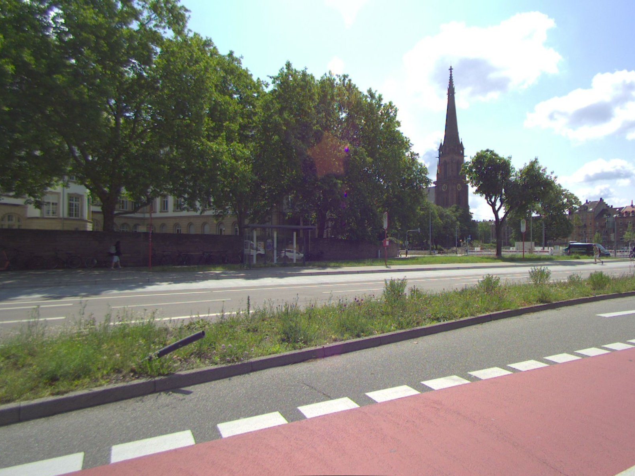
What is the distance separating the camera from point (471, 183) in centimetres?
3993

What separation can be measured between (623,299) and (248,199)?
34270 millimetres

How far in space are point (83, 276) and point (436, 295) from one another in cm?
1586

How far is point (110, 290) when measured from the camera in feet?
48.1

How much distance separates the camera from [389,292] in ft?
27.6

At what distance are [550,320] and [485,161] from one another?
34008mm

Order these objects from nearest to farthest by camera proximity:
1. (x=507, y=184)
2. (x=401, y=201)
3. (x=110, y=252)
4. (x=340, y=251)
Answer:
(x=110, y=252), (x=507, y=184), (x=340, y=251), (x=401, y=201)

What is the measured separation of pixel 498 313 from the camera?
7.52 meters

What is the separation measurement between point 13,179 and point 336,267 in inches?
779

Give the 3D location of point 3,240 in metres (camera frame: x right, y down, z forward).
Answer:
(-16.88, 0.12, 22.29)

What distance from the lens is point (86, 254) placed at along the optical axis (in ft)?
81.8

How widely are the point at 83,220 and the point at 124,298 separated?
45389 mm

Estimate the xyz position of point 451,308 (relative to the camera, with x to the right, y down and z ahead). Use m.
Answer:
(2.47, 1.25, 7.05)

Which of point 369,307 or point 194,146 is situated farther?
point 194,146

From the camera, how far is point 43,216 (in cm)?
4789

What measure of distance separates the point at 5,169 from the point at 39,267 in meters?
8.08

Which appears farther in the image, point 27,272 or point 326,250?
point 326,250

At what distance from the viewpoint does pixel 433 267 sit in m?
25.2

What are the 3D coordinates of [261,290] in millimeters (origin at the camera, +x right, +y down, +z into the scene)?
(-1901, 1724, 13610)

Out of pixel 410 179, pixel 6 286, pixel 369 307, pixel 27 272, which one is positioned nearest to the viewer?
pixel 369 307

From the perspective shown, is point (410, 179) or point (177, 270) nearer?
point (177, 270)

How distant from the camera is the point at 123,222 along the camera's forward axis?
64.4 m

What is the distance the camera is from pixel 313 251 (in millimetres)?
40721
